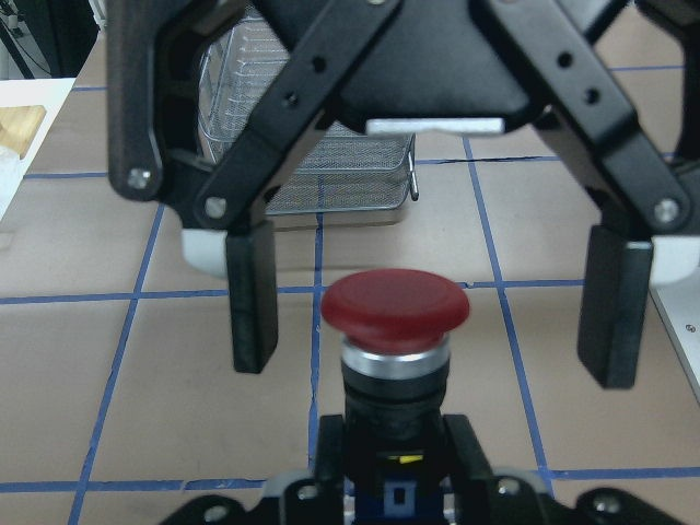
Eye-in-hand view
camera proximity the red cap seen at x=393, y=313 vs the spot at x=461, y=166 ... red cap seen at x=393, y=313
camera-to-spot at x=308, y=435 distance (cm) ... 55
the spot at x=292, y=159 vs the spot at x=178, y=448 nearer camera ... spot at x=292, y=159
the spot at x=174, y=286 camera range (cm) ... 67
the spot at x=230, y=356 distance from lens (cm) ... 61
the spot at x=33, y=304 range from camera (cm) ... 66
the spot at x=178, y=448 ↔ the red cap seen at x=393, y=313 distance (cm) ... 50
